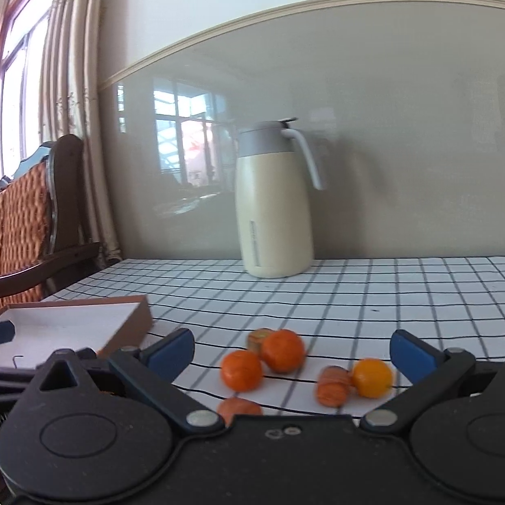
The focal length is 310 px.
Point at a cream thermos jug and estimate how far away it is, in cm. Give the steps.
Location: (274, 221)
Edge pixels: (275, 121), (284, 276)
Apparent size = √((284 - 275)² + (276 - 121)²) = 155 px
Real size ≈ 26.7 cm
Distance from the camera = focal length × real size / apparent size = 310 × 26.7 / 155 = 53.4 cm
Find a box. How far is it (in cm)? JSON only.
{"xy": [104, 324], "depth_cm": 38.1}
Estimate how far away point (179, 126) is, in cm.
65.1
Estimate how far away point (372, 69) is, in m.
0.49
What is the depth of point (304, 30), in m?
0.50
